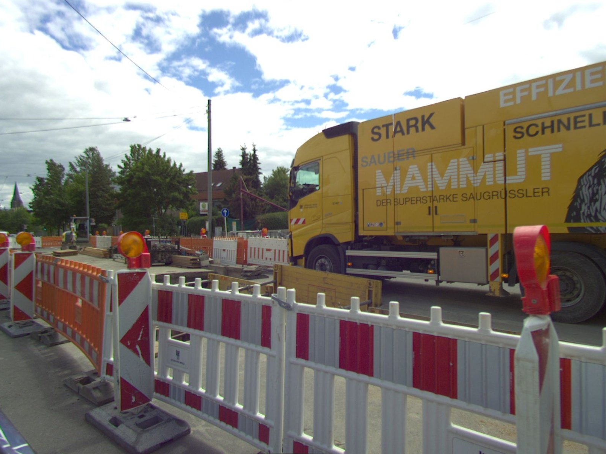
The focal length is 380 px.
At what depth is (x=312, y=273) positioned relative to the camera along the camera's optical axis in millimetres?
8316

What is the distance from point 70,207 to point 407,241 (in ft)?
236

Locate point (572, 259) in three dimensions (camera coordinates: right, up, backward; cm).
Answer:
(82, -10, -119)

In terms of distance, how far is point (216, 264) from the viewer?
1251 centimetres

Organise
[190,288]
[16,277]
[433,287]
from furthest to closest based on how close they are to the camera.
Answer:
[190,288] → [433,287] → [16,277]

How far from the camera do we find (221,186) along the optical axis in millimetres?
58811

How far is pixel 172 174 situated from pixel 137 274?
3407 cm

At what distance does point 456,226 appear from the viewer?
6.74 m

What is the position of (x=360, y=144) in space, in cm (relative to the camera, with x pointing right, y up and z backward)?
(122, 171, -808)

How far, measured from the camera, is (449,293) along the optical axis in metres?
8.14

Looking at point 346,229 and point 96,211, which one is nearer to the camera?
point 346,229

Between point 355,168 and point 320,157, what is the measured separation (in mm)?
1046

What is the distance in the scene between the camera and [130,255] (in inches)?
631

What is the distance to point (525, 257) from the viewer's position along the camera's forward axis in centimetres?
119

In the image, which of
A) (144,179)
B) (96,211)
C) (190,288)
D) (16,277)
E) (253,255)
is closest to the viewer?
(16,277)

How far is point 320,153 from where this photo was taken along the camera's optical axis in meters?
8.90

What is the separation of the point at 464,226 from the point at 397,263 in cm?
174

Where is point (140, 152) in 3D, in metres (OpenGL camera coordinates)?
(-20.52, 9.17, -46.86)

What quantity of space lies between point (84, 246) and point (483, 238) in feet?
81.8

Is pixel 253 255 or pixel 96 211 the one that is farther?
pixel 96 211

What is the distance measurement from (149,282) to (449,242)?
7695mm

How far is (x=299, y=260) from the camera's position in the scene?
31.6 feet
